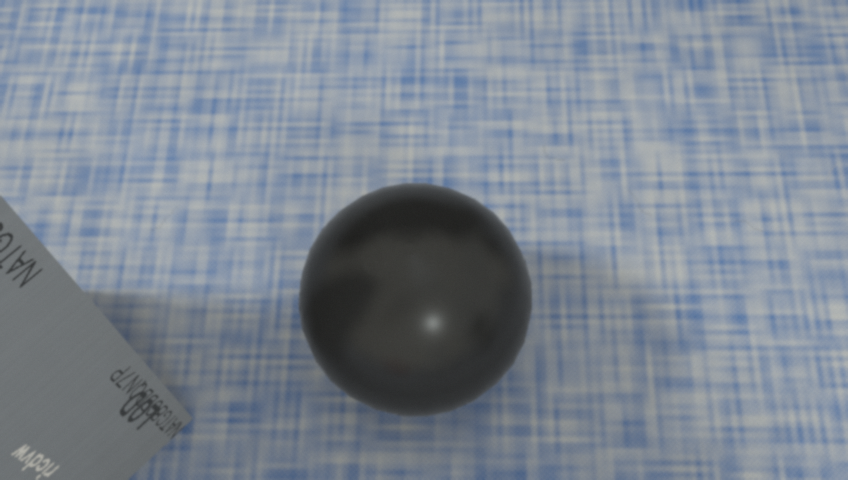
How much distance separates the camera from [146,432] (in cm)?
29.8

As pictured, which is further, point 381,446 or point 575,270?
point 575,270

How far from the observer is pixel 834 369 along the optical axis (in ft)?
1.040

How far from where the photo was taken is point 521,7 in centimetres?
38.2

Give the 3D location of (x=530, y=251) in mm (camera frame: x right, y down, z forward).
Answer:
(35, 4, 338)

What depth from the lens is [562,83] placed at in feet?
1.202

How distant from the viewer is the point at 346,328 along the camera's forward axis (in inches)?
10.59

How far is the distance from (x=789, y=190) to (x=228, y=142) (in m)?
0.192

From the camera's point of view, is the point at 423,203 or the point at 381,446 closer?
the point at 423,203

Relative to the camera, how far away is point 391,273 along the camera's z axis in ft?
0.868

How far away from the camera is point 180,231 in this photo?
0.347m

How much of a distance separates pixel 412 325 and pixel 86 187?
151 millimetres

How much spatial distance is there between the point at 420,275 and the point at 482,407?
0.229ft

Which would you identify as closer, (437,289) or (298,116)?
(437,289)

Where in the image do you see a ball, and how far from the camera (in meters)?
[415, 299], 0.263 meters

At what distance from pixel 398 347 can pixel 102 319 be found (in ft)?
0.240

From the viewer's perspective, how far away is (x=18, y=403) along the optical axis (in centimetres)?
23.6

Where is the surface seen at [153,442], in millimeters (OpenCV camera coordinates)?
(-80, 60, 306)
